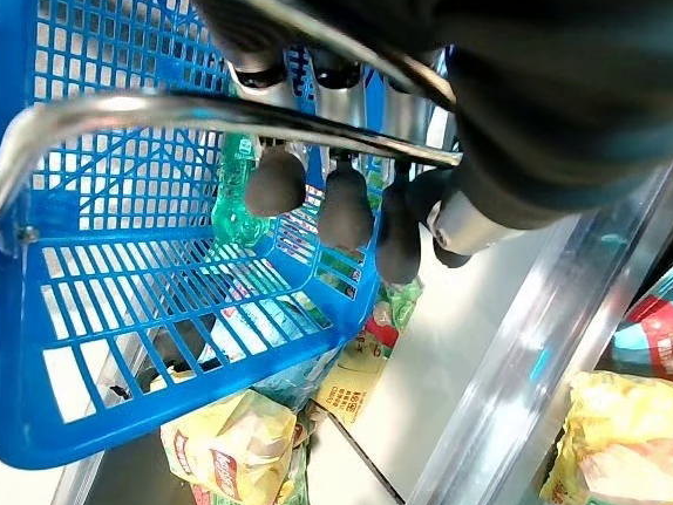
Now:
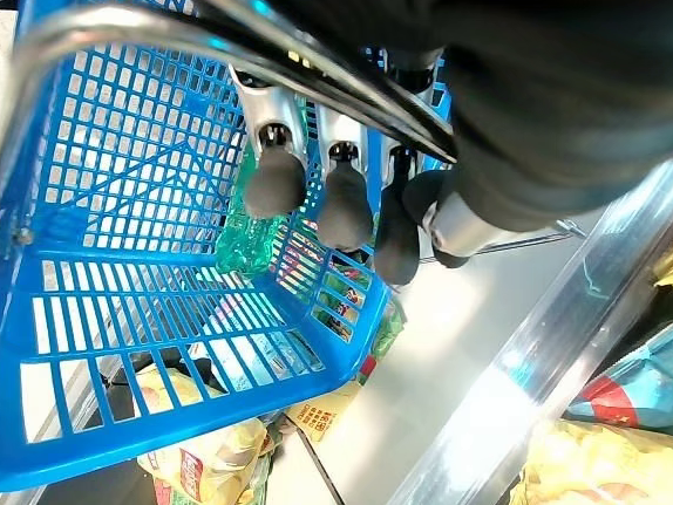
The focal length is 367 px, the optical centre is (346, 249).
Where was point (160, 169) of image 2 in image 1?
[143, 143]
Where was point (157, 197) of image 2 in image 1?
[146, 173]
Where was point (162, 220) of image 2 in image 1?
[154, 196]
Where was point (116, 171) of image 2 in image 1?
[99, 150]
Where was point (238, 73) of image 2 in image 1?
on the gripper
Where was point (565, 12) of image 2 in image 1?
on the gripper
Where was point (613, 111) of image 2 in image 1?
on the gripper
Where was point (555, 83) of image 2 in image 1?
on the gripper
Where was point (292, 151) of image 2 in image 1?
on the gripper
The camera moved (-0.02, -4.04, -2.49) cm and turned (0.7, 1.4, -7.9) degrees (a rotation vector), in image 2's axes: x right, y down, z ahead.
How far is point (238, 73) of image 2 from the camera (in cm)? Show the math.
In image 1: it moves with the camera, so can't triangulate
Depth by eye ≈ 11.4 cm
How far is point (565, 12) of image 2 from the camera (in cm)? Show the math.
In image 1: it moves with the camera, so can't triangulate
Depth by eye ≈ 4.6 cm
